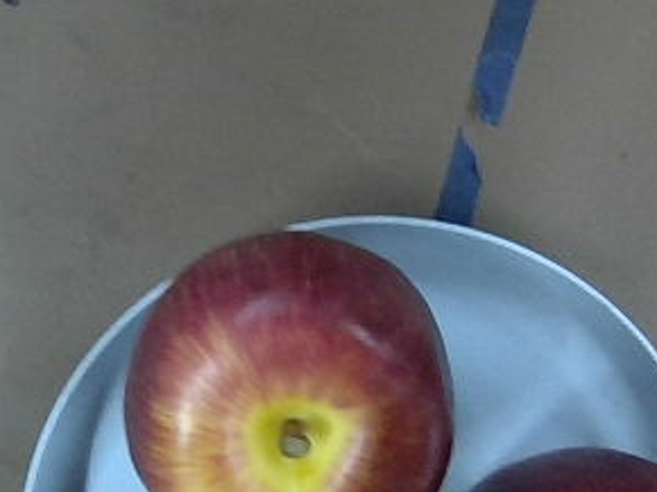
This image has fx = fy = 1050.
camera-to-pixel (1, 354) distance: 10.9 inches.
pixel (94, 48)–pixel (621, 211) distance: 5.6 inches.
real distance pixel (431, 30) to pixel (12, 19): 4.2 inches.
